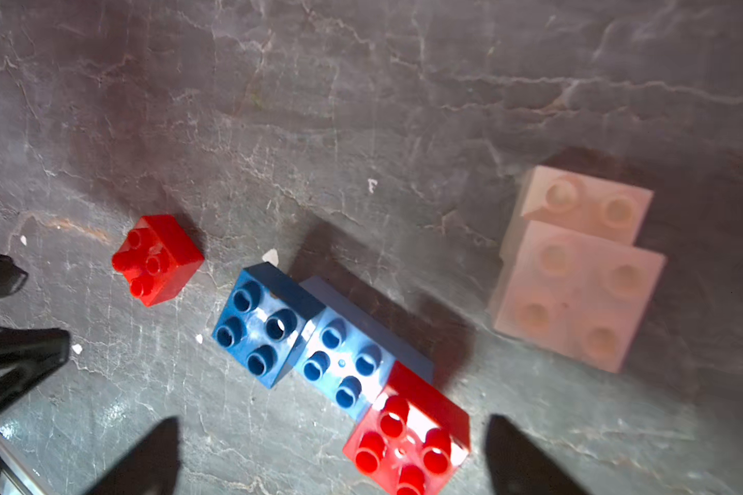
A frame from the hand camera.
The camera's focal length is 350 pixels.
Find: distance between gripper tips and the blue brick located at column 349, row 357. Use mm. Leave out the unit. 47
